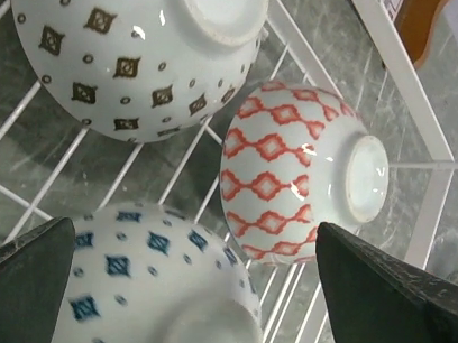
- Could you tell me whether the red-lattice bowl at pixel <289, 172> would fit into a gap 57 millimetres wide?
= No.
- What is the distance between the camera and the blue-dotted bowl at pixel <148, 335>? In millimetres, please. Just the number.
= 141
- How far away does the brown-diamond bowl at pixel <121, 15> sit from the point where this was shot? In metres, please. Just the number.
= 0.148
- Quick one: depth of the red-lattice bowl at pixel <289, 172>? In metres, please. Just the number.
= 0.223
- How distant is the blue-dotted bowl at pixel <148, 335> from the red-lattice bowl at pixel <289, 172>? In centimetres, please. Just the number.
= 11.6
